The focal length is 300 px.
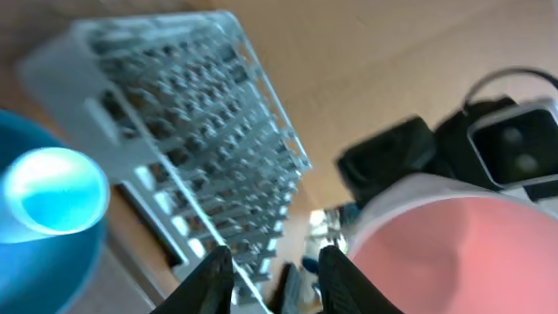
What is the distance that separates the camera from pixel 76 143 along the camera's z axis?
355 mm

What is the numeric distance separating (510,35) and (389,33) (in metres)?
0.29

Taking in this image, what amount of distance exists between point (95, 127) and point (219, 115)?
0.33 m

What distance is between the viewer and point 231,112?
705 mm

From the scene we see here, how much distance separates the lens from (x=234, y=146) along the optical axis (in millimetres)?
675

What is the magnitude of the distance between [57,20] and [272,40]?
57.2 cm

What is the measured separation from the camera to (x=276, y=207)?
0.74 meters

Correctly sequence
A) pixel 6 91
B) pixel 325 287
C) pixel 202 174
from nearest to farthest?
pixel 325 287, pixel 6 91, pixel 202 174

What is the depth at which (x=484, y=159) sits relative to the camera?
0.18 m

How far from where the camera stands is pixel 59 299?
259mm

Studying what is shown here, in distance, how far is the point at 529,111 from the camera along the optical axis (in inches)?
6.51

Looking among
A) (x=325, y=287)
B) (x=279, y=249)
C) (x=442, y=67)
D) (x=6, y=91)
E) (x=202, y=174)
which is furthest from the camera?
(x=442, y=67)

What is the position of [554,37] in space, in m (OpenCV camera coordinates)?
(0.677, -0.293, 0.726)

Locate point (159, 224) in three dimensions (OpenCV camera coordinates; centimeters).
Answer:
(-16.0, 8.9, 39.4)

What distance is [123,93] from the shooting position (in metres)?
0.43

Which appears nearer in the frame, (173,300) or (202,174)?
(173,300)

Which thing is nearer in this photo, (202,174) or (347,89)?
(202,174)

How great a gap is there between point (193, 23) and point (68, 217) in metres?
0.43

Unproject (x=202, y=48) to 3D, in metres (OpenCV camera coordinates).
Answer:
(-0.178, -0.251, 0.682)

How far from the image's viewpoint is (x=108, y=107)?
341 millimetres

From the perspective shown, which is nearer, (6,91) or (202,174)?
(6,91)

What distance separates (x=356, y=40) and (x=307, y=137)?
321 millimetres

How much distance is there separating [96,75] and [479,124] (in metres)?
0.35
